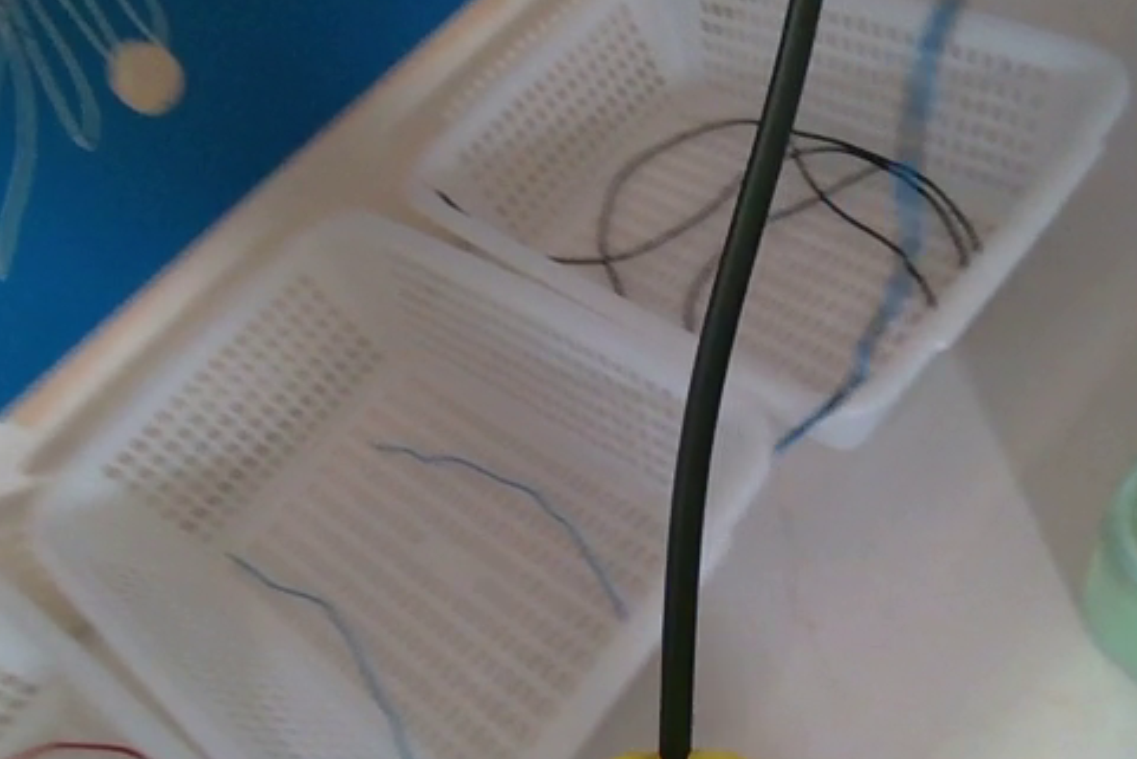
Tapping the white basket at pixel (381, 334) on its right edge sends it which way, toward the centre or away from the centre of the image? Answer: away from the centre
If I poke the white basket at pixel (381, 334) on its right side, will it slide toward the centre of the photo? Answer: no
